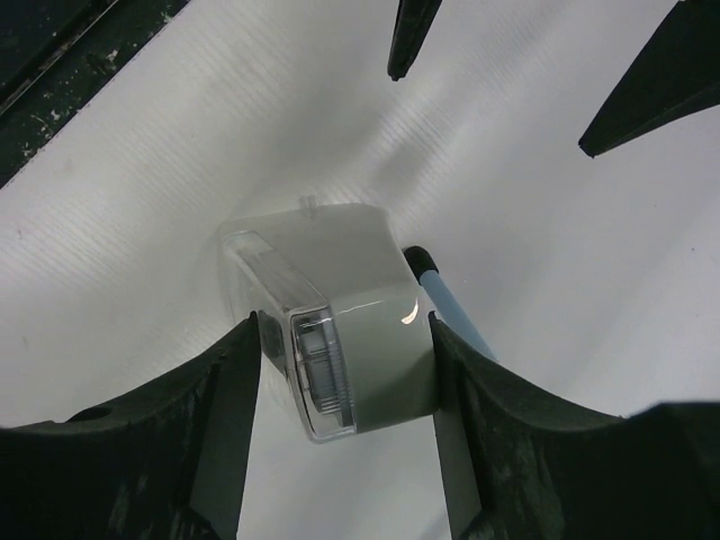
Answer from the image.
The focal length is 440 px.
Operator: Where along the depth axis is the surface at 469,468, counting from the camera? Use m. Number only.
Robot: 0.091
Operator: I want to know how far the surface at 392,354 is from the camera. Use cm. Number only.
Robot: 12.6
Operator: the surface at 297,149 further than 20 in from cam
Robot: Nope.
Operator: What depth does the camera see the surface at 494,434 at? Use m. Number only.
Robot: 0.074
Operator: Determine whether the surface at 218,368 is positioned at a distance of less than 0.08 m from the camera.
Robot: Nope.
